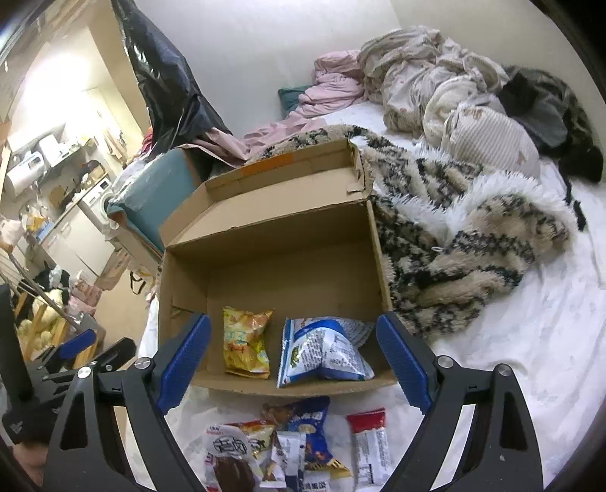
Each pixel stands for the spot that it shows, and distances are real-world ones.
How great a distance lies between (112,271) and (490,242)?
9.057 ft

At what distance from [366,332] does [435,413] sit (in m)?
0.23

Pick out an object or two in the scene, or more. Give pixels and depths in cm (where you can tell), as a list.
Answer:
- red-white bar (369, 446)
- patterned blanket (453, 246): 21.7 cm
- open cardboard box (272, 257): 35.2 cm
- blue-white bag (321, 352): 22.0 cm
- yellow bag (245, 343): 27.1 cm

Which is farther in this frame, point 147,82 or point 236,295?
point 147,82

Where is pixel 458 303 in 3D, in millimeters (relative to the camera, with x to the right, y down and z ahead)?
(191, 60, 217)

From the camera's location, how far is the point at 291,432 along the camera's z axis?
17.8 centimetres

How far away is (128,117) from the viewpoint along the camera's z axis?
7.736 feet

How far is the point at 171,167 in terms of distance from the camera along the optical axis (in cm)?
72.3

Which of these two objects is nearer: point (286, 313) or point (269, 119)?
point (286, 313)

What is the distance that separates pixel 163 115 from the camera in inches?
32.18

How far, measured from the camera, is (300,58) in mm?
1156

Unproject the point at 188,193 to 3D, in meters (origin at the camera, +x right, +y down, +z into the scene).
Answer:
(-0.411, -0.228, 0.832)

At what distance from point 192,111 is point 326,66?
0.92 m

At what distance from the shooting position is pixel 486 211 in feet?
0.71

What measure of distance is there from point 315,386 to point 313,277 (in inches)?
6.24

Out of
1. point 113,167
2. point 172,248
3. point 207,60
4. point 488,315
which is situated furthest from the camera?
point 113,167

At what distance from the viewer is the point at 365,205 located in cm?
23.4

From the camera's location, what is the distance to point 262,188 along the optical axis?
39.8cm
